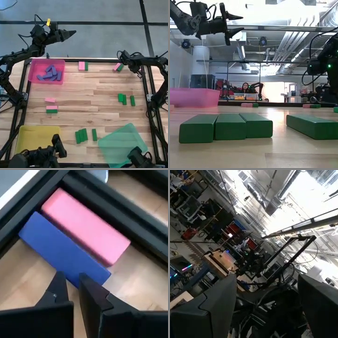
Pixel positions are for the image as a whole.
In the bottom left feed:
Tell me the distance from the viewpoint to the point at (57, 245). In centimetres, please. Somewhere near 11.0 cm.
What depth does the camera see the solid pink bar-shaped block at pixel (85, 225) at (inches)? Maybe 4.6 in.
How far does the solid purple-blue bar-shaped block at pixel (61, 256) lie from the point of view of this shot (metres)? 0.109 m.
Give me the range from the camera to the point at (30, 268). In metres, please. About 0.120 m from the camera.
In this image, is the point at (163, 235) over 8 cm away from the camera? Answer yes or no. yes
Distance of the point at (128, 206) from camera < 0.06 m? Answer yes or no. no
